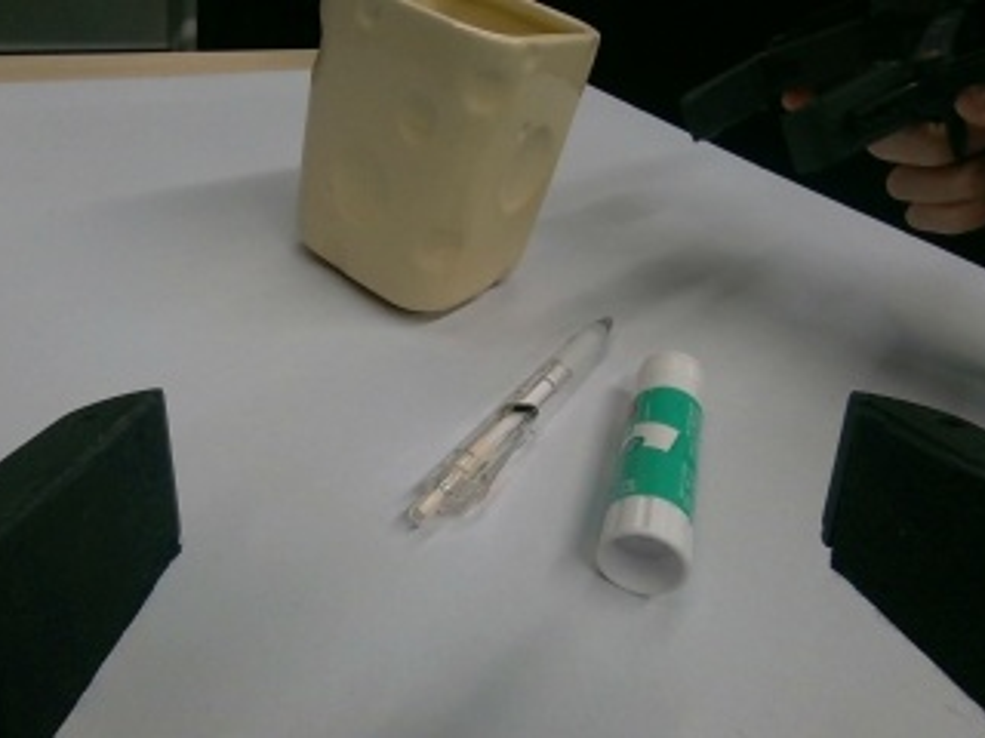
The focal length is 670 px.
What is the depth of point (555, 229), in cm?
37.4
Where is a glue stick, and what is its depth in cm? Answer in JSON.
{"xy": [644, 542], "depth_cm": 18.3}
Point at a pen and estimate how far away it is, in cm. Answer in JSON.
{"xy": [457, 484], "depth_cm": 20.1}
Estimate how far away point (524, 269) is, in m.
0.330
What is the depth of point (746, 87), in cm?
31.8
